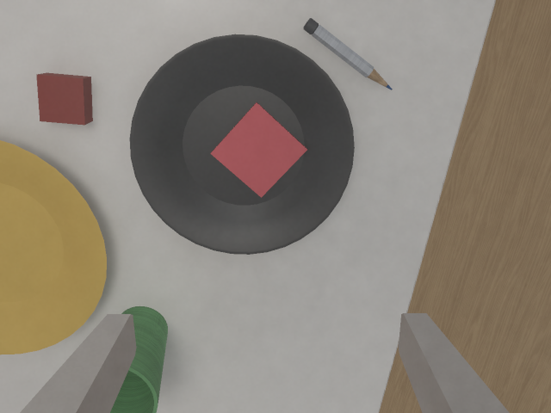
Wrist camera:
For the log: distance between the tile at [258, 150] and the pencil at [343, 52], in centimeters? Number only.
10.5
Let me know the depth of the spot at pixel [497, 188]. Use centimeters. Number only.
138.8
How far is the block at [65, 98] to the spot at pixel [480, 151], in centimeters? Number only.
122.4
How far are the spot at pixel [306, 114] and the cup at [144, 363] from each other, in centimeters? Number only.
24.1
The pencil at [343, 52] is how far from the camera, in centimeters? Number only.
38.1
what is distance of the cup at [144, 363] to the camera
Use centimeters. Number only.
38.5
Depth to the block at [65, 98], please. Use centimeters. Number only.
37.9
